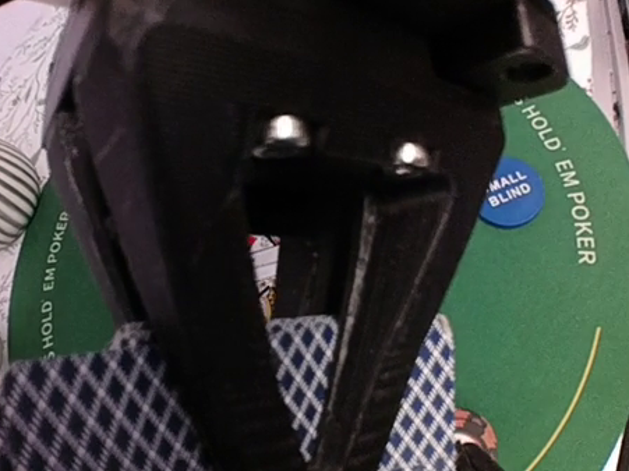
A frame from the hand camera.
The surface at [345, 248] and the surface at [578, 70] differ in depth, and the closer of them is the surface at [345, 248].
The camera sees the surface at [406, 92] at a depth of 0.064 meters.
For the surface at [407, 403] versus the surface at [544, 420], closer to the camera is the surface at [407, 403].
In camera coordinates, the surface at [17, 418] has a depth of 0.046 meters.
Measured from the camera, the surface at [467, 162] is 0.074 meters away.
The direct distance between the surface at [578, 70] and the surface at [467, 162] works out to 0.304 meters.
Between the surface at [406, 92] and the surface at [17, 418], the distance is 0.066 meters.
